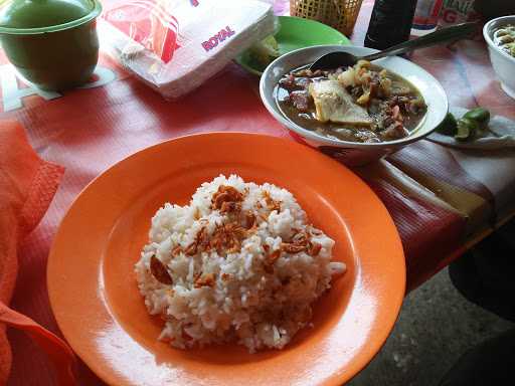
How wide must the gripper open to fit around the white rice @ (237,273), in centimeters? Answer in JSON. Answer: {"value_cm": 13.5}
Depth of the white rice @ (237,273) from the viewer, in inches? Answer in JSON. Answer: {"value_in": 15.1}
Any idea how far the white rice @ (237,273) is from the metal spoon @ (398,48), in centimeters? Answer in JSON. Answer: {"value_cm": 27.5}
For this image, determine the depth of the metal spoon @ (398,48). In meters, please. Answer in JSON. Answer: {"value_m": 0.536}
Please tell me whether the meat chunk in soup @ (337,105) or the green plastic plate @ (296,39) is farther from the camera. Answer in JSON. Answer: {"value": "green plastic plate"}
